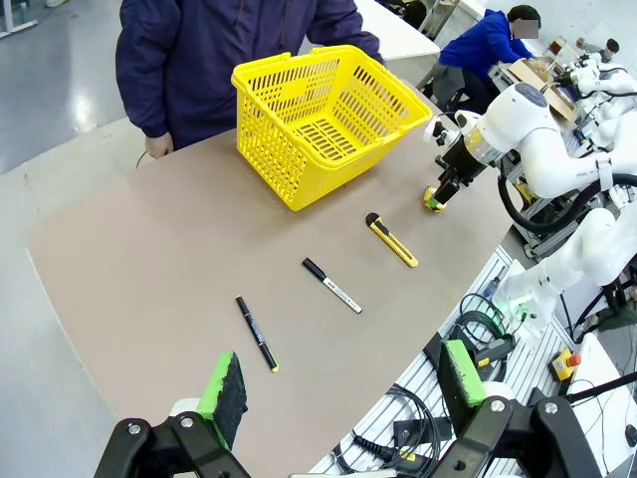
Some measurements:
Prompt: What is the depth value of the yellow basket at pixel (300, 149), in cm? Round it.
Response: It's roughly 53 centimeters from the lens.

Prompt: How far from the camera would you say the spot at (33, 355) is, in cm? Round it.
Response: Roughly 104 centimeters from the viewpoint.

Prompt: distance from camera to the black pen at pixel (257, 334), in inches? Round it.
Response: Looks like 21 inches.

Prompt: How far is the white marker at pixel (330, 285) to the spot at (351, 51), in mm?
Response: Roughly 512 millimeters in a straight line.

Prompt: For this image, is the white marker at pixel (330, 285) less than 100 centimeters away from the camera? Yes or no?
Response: Yes.

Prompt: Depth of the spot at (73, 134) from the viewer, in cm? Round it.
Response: Roughly 151 centimeters.

